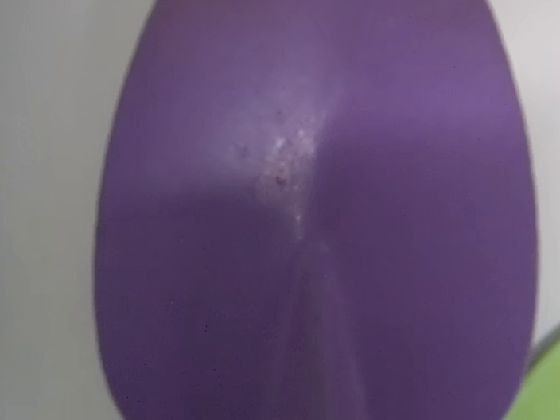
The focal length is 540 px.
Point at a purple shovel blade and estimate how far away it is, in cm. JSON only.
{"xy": [313, 258], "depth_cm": 8.2}
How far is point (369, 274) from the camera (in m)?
0.083
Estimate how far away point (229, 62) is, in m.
0.079
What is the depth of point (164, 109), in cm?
8.2
